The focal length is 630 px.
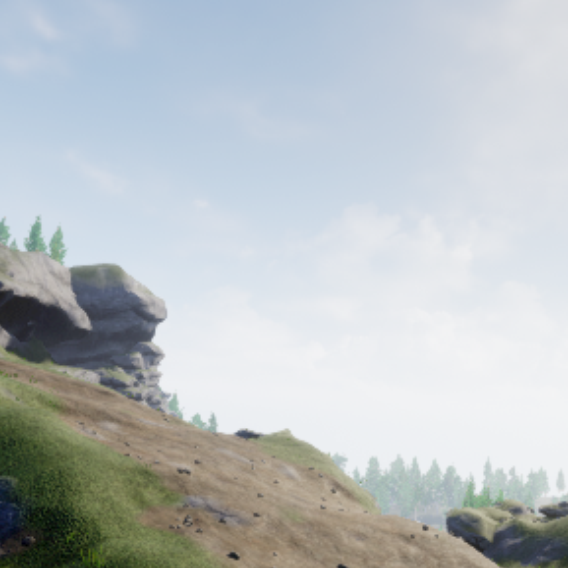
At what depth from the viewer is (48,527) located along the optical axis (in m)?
17.0

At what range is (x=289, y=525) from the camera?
1881cm

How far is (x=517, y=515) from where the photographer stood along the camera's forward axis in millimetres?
42170

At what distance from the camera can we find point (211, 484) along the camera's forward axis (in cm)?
2144

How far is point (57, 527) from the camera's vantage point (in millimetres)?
16886

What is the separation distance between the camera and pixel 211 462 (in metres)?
24.5

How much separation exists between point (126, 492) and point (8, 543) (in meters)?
3.72

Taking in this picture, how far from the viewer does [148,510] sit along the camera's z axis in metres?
18.5

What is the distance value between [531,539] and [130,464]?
2260 centimetres

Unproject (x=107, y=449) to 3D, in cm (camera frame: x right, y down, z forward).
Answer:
(-616, 602, 2270)

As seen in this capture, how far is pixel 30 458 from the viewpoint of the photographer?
20.5m

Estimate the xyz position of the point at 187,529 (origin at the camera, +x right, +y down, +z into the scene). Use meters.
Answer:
(-2.69, 6.96, 17.23)

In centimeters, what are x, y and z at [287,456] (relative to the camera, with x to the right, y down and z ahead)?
(22, 832, 2913)

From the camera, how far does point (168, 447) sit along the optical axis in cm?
2608
